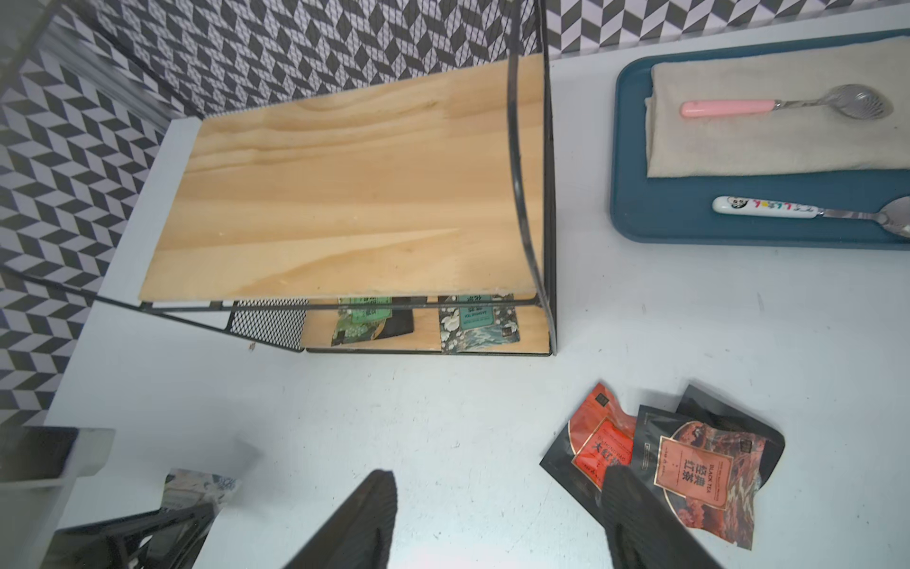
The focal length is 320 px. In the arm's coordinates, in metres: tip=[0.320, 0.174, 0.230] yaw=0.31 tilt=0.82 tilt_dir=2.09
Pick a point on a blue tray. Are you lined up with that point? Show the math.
Blue tray: at (664, 222)
Where the gripper would land if lowered straight down: (524, 436)
Gap right in the image ~ 0.150 m
Gap up in the image ~ 0.192 m
Image right, in the arm's axes = (cos(yaw), sin(yaw)) = (cos(0.31), sin(0.31)) = (0.952, 0.305)
Image up, in the arm's axes = (-sin(yaw), cos(yaw)) = (-0.305, 0.952)
Move = gap right * image right + gap up * image up = 0.150 * (0.952, 0.305) + 0.192 * (-0.305, 0.952) = (0.084, 0.229) m
Goal = tip + move = (0.320, 0.174) + (0.084, 0.229) = (0.404, 0.403) m
Length of the move = sqrt(0.084**2 + 0.229**2) = 0.244 m
Lined up (within 0.02 m)? 0.244 >= 0.02, so no
